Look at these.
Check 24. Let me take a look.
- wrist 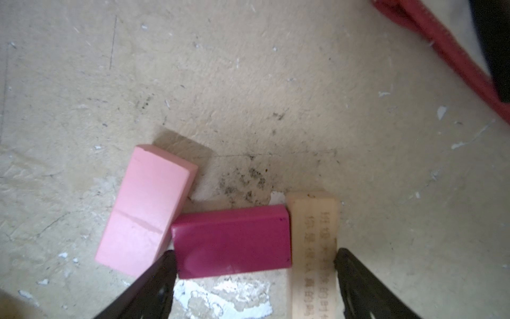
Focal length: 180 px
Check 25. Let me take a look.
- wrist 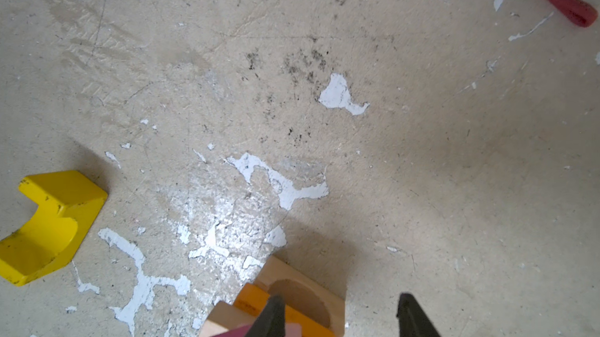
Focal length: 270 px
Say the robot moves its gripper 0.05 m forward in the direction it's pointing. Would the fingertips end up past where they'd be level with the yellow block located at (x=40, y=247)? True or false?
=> false
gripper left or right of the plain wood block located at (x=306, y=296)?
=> right
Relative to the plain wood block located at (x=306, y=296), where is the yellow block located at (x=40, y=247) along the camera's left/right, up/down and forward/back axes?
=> 0.169 m left, 0.028 m up and 0.003 m forward
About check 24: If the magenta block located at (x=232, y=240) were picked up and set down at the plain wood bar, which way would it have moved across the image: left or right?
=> right
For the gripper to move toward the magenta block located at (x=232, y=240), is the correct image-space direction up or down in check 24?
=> up
